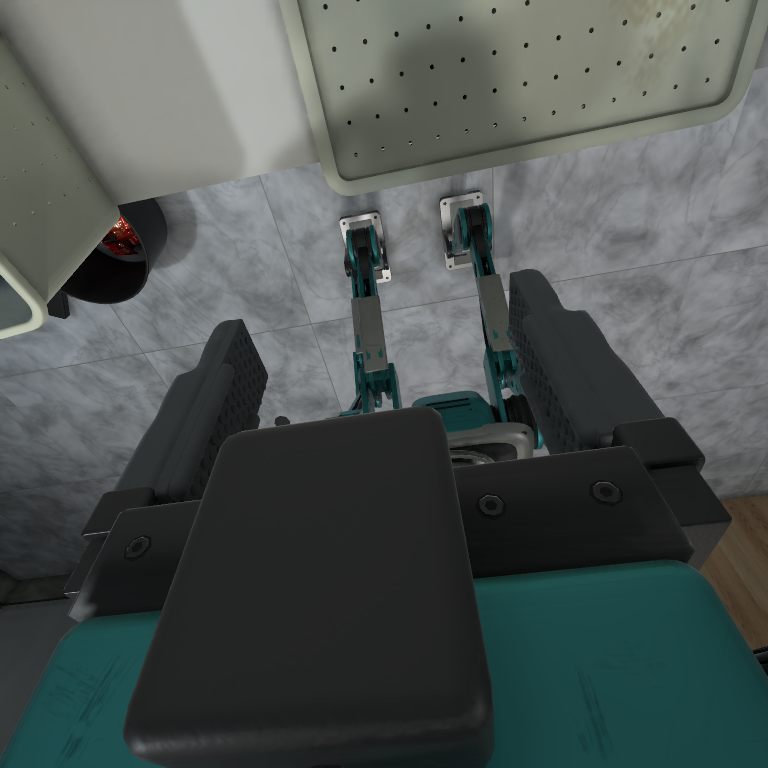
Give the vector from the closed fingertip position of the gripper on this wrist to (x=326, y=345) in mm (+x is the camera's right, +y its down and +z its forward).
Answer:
(-196, -112, 1292)

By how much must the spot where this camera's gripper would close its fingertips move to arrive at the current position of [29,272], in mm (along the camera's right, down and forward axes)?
(-274, -66, 171)

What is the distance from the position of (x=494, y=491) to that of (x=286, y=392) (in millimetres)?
1564

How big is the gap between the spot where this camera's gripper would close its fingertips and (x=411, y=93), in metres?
0.36

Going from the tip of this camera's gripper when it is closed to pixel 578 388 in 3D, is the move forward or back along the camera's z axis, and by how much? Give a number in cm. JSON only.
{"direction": "back", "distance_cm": 6.0}

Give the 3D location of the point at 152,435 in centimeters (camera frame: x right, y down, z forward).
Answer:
(-6.1, 1.4, 11.1)

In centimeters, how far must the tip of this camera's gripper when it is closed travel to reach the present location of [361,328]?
54.3

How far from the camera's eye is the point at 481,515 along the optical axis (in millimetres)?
67

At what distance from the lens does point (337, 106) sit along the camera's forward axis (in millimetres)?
408

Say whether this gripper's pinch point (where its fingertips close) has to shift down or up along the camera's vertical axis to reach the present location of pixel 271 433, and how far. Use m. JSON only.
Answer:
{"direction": "down", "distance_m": 0.028}

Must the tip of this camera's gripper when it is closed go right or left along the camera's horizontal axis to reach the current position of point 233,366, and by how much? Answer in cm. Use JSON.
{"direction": "left", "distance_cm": 4.8}

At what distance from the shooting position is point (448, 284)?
4.296 feet

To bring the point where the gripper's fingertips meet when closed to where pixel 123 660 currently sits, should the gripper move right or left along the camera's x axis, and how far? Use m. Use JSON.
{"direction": "left", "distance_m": 0.034}

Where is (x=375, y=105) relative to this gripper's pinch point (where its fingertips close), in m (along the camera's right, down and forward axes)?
(-0.006, -0.249, 0.251)

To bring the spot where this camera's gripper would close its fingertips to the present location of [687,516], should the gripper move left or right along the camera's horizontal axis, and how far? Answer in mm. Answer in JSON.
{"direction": "right", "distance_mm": 53}

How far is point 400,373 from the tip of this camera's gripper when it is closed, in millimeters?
1382

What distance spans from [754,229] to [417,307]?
99.2cm

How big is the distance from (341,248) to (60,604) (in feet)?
8.48

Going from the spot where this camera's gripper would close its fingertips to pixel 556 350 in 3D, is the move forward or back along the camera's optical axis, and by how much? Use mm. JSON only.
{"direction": "back", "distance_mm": 48}

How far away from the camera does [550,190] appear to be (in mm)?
1135
